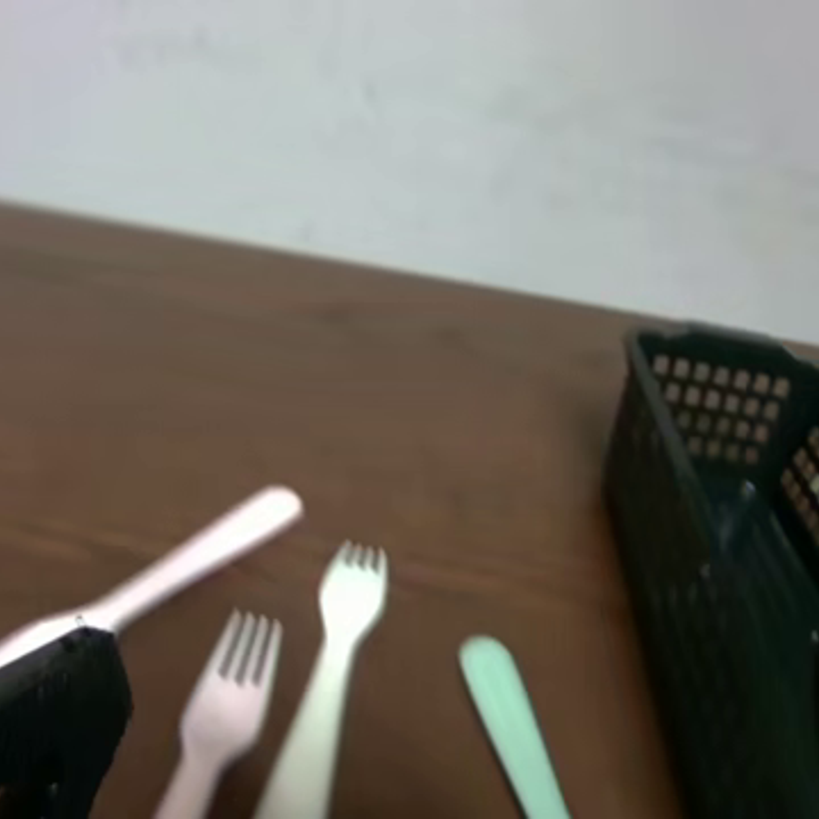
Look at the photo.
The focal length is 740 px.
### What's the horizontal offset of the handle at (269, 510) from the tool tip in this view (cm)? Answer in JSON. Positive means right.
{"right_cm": -8.9}

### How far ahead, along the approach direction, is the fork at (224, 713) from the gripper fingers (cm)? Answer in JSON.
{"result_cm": 11.4}

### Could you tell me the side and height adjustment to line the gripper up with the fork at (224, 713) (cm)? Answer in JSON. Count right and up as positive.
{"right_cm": -8.2, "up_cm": -13.7}

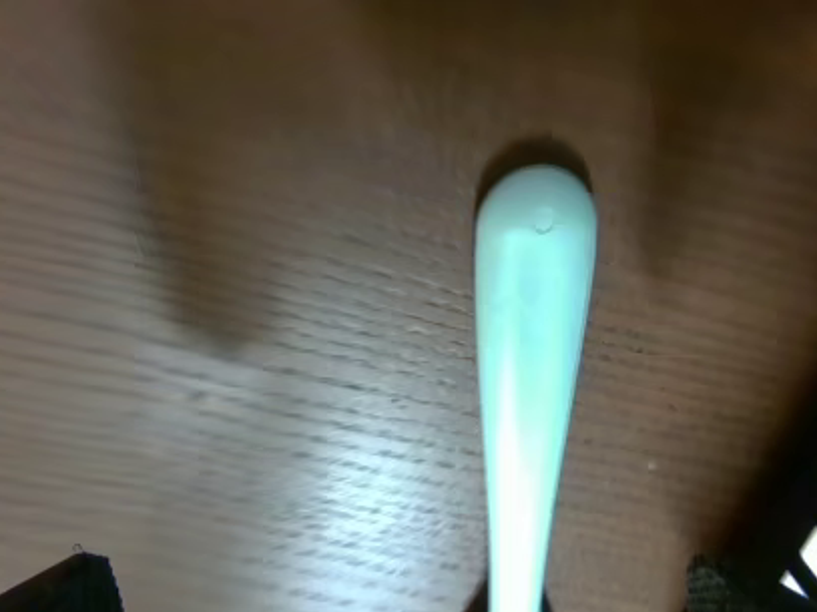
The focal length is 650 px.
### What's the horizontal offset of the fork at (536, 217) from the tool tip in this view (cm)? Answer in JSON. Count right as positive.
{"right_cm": 2.6}

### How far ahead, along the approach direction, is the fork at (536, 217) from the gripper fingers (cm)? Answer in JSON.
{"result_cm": 4.6}

